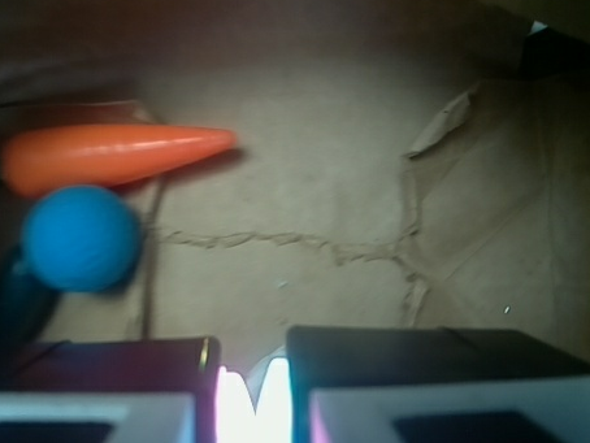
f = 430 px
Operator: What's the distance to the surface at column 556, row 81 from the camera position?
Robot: approximately 15.0 cm
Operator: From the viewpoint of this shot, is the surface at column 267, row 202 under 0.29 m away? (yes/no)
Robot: yes
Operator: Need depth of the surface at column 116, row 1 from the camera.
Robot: approximately 14.7 cm
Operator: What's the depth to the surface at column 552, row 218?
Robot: approximately 15.7 cm
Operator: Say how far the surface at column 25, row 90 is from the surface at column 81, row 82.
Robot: approximately 2.7 cm
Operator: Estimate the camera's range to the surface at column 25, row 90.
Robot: approximately 17.5 cm
